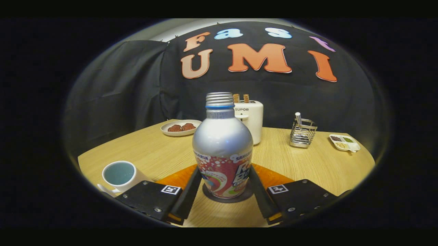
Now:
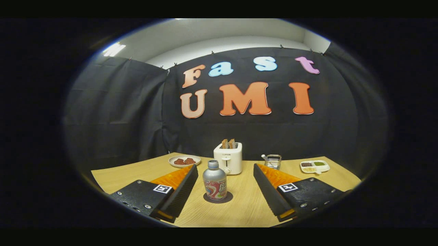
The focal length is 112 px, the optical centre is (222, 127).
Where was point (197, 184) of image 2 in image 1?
[200, 155]
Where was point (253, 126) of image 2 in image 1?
[270, 83]
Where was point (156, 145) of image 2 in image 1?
[153, 114]
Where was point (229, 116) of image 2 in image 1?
[240, 72]
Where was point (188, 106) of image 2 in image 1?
[190, 66]
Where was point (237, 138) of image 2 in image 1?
[251, 96]
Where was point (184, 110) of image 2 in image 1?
[185, 71]
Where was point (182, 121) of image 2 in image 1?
[183, 83]
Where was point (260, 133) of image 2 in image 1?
[278, 92]
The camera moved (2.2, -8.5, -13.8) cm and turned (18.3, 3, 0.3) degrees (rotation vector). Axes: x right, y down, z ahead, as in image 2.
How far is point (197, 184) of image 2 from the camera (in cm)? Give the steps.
Same point in image 1: (200, 155)
Lens distortion: too large to triangulate
Estimated depth ≈ 41.1 cm
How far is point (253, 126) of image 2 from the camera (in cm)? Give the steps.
Same point in image 1: (270, 83)
Lens distortion: too large to triangulate
Estimated depth ≈ 75.0 cm
